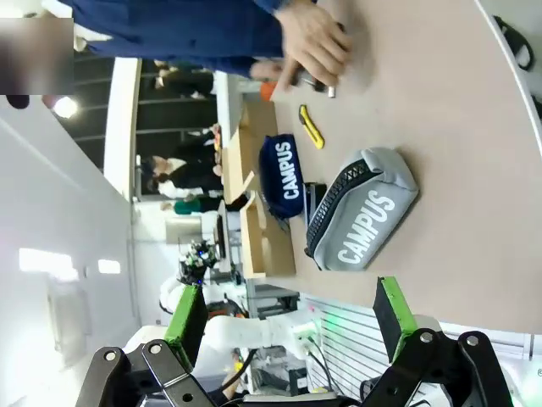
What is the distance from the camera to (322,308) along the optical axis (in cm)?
100.4

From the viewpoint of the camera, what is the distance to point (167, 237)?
5.91 meters

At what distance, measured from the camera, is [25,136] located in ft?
6.68

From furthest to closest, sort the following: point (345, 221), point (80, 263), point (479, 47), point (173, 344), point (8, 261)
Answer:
1. point (80, 263)
2. point (8, 261)
3. point (345, 221)
4. point (479, 47)
5. point (173, 344)

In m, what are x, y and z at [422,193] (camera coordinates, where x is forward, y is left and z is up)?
(0.348, -0.186, 0.020)

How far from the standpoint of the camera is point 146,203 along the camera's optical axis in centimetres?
589.9

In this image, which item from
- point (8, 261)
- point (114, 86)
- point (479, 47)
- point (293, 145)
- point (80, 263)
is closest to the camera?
point (479, 47)

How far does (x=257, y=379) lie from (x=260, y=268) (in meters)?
2.20

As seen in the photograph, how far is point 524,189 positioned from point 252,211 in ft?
2.83

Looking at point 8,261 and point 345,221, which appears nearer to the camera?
point 345,221

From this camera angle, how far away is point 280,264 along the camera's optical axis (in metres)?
0.82

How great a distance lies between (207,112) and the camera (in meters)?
5.35

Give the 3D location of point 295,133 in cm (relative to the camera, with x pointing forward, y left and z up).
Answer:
(75.5, -6.2, 19.0)

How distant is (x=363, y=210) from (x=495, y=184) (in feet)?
0.59

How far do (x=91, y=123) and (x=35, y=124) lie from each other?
2729 mm

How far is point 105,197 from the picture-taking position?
4.29 meters

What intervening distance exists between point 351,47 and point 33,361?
2.91 metres

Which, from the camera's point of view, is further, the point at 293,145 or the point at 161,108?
the point at 161,108

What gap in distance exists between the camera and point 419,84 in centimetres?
33.2

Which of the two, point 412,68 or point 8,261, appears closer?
point 412,68

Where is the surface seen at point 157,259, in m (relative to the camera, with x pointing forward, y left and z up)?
(5.741, 2.205, -0.980)

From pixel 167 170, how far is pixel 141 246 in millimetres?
3681

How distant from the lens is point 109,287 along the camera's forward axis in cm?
408.8
